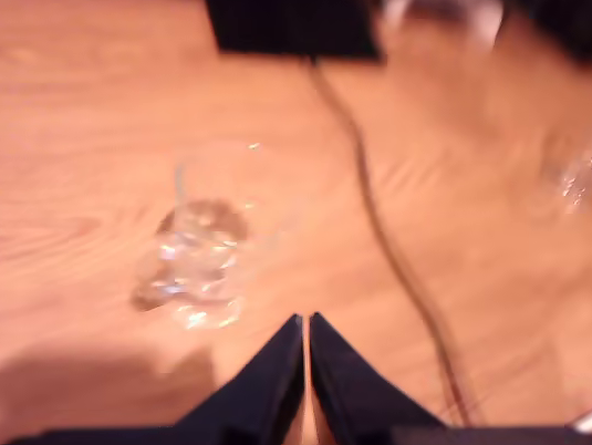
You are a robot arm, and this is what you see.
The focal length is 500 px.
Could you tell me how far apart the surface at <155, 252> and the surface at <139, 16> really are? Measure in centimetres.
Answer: 25.8
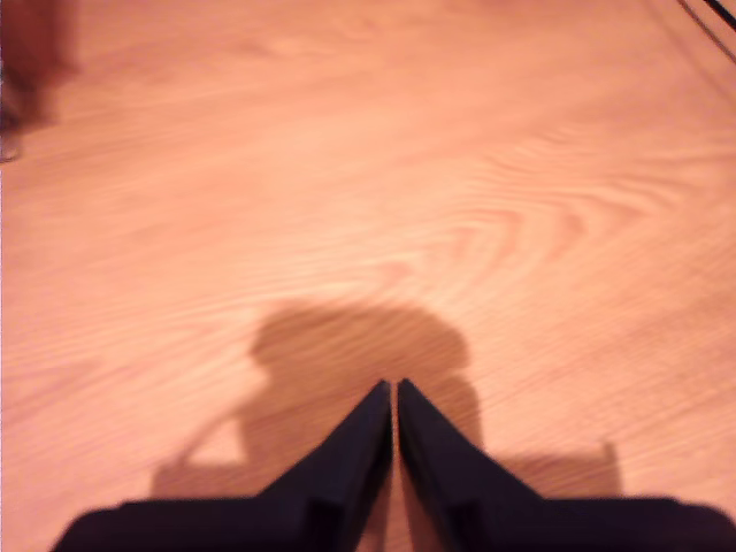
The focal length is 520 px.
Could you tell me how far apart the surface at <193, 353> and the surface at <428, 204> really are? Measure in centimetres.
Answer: 13.7
